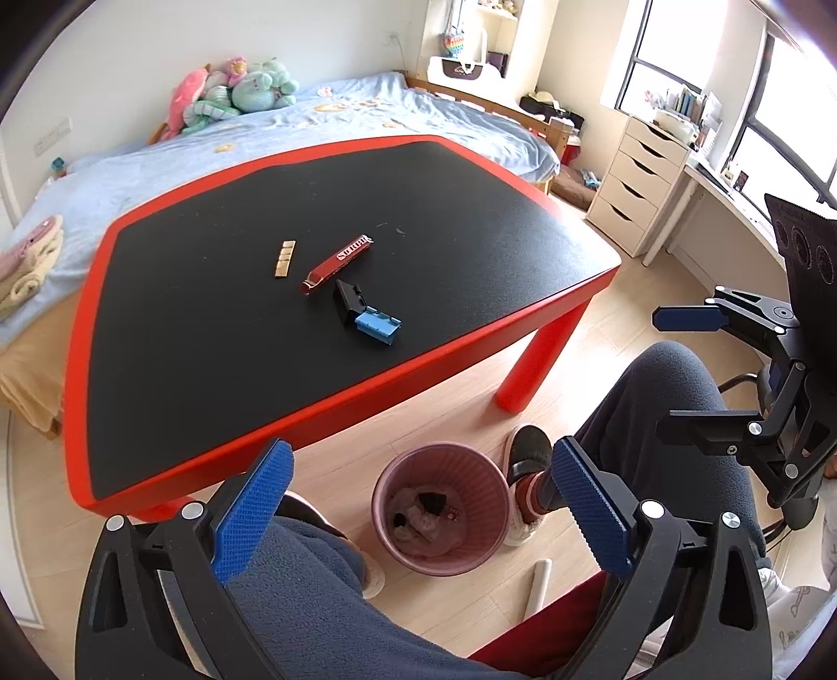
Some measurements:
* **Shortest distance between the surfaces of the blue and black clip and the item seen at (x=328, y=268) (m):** 0.014
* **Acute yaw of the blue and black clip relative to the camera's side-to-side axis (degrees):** 49
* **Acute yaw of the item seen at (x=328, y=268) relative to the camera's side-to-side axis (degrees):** 56
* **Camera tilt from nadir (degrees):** 38
